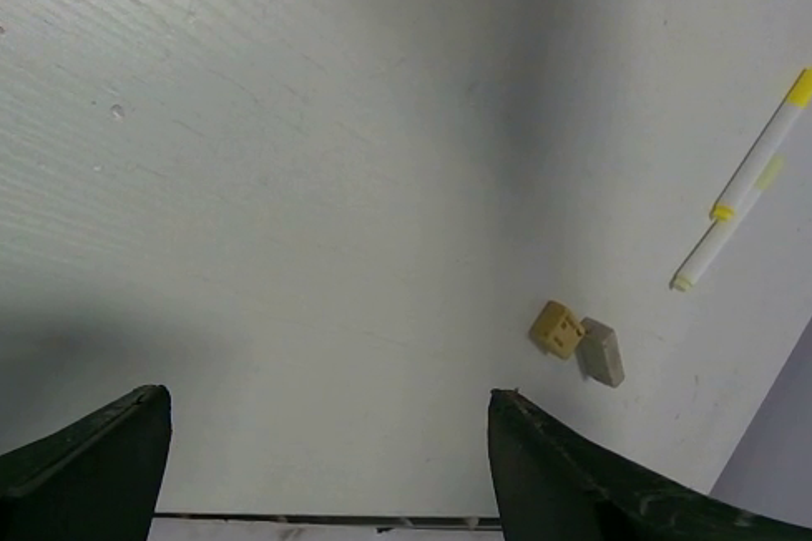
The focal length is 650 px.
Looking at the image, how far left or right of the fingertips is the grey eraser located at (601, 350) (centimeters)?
Seen from the wrist camera, the grey eraser located at (601, 350) is offset from the fingertips by 15.6 centimeters right.
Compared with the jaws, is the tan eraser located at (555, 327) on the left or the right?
To bring the tool in line with the tan eraser located at (555, 327), nudge it right.
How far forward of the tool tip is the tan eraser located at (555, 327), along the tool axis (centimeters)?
Along the tool axis, the tan eraser located at (555, 327) sits beyond the tool tip by 14.5 centimeters.
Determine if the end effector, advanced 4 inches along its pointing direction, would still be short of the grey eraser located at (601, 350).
Yes
